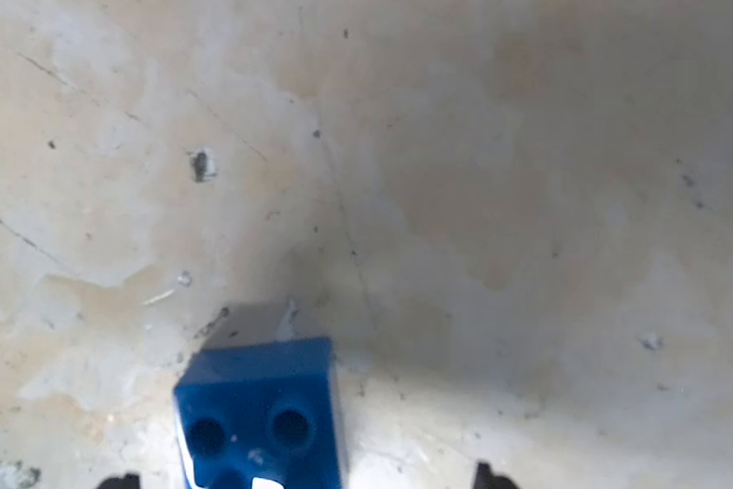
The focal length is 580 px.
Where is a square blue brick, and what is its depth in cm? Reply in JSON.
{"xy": [253, 395], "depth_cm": 11.1}
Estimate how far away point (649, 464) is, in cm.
12.5
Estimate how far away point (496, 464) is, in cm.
12.8
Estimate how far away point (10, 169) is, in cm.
13.3
